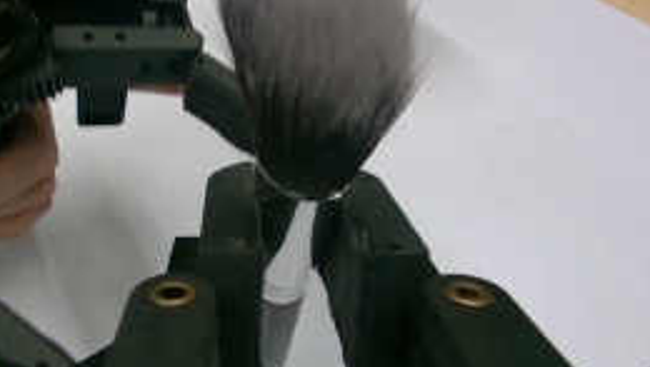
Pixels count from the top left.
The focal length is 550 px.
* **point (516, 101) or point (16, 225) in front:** point (16, 225)
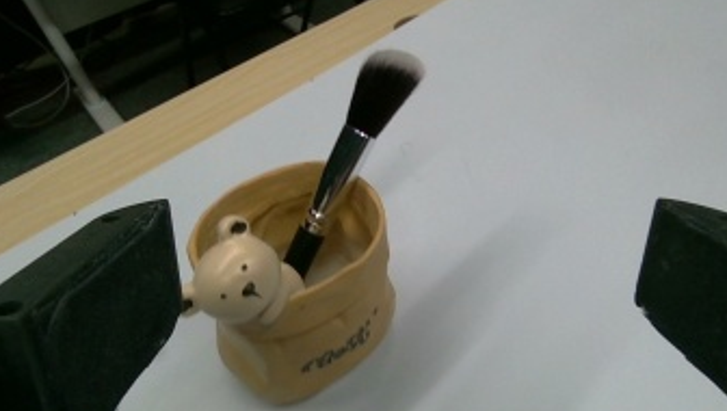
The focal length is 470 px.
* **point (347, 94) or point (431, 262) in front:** point (431, 262)
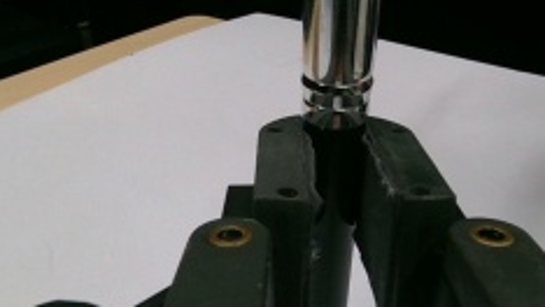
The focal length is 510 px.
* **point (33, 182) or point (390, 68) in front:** point (33, 182)
